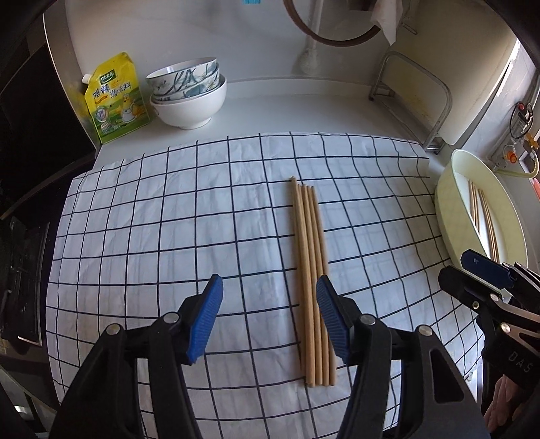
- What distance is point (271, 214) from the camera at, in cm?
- Approximately 24.5 cm.
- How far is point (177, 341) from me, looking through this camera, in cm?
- Approximately 6.4 cm.
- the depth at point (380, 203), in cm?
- Approximately 26.2 cm.
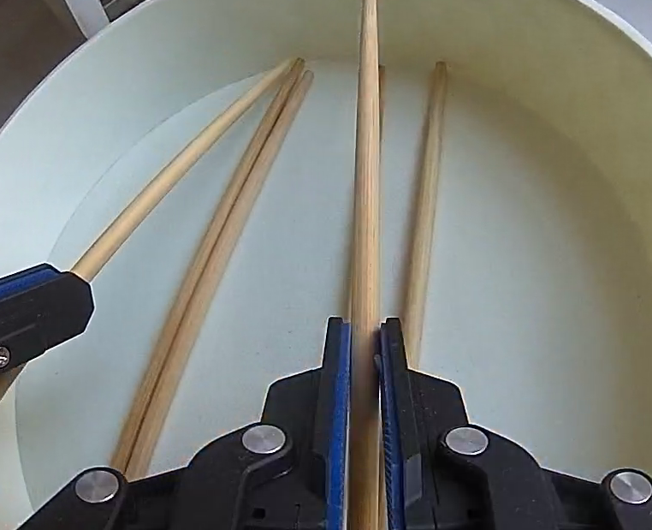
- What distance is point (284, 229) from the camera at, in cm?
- Approximately 19.8 cm.
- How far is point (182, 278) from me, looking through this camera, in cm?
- Approximately 20.4 cm.
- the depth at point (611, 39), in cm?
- Approximately 12.8 cm.
